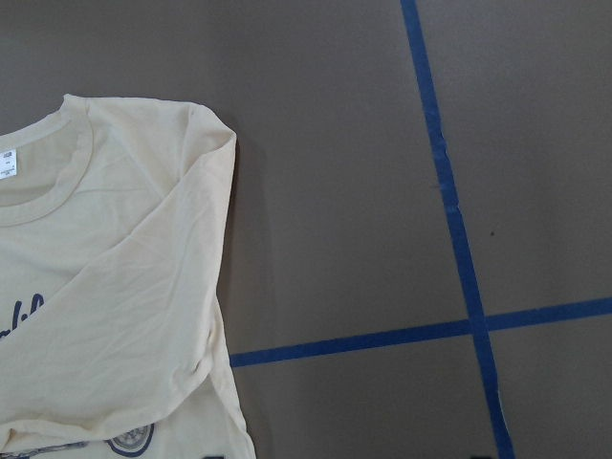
[INFO] the point at 232,44/the point at 417,285 closer to camera: The point at 417,285.
[INFO] the point at 346,57 camera distance: 12.7 inches.
[INFO] the point at 473,199 depth estimate: 11.6 inches.
[INFO] the point at 194,416 depth from viewpoint: 13.1 inches.
